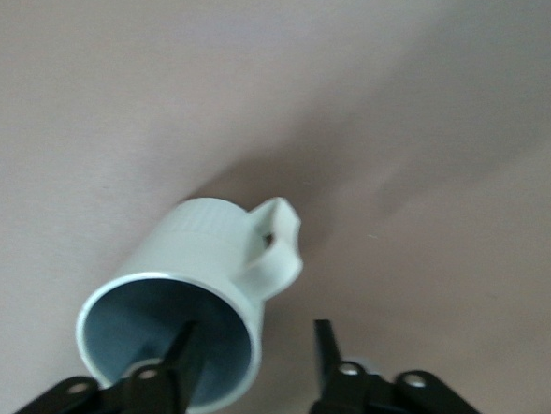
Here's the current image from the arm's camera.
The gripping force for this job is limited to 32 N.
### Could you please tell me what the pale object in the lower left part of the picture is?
A white mug

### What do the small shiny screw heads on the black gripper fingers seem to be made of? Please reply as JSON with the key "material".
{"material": "metal"}

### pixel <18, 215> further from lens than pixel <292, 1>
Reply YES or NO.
YES

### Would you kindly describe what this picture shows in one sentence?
A white mug with a handle sits on a plain greyish surface, with the two black fingers of a gripper at the bottom edge of the view.

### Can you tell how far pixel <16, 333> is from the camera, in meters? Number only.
0.291

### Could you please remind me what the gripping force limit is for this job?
32 N

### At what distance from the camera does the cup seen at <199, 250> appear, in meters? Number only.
0.157

